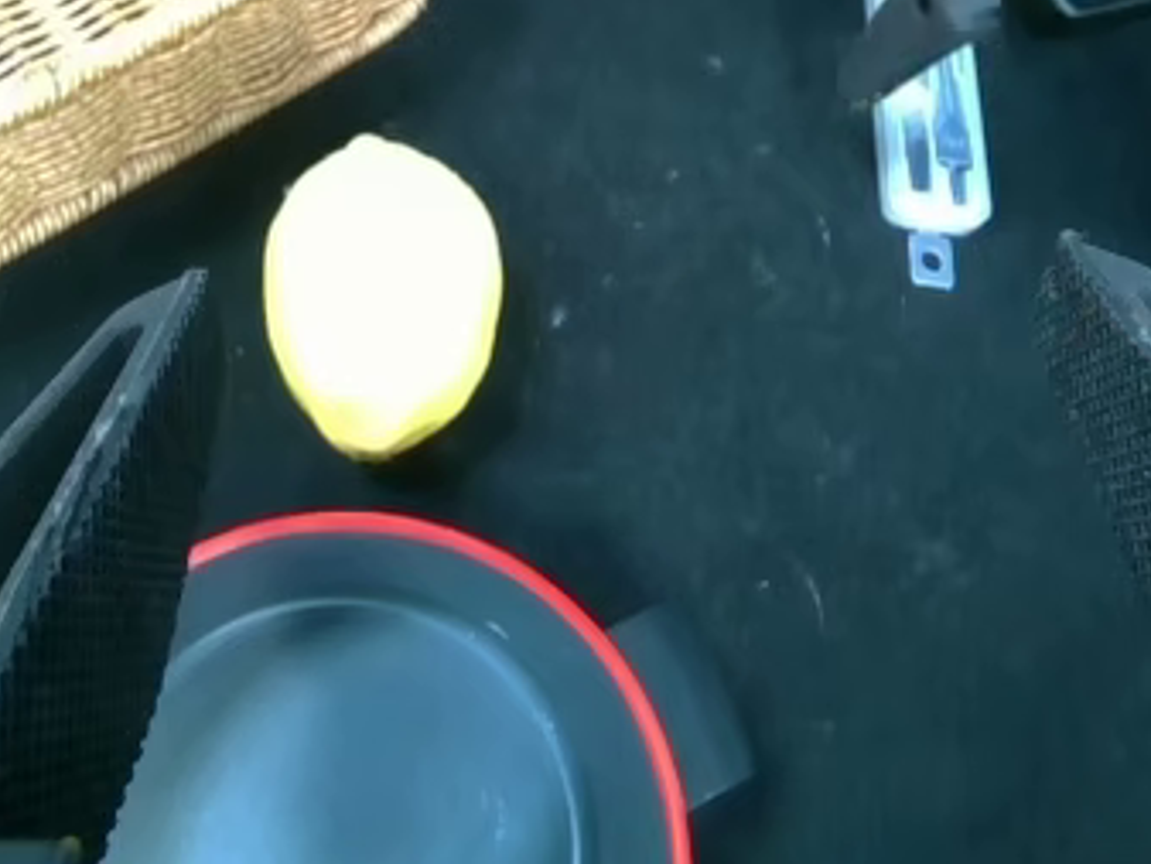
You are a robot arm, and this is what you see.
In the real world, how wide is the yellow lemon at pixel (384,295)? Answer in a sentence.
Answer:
My estimate is 6.7 cm.
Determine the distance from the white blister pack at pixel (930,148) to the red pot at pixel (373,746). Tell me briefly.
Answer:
Approximately 27.2 cm.
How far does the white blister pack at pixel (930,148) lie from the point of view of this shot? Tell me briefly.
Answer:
Roughly 39.1 cm from the viewpoint.
